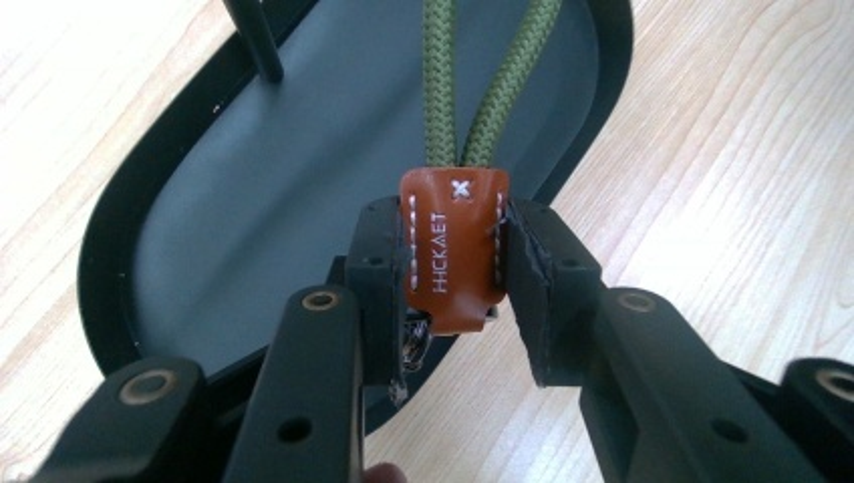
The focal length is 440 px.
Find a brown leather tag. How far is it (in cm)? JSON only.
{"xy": [452, 196], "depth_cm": 9.7}
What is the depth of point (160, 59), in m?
0.206
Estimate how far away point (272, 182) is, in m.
0.209
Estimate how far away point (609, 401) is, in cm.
7.2
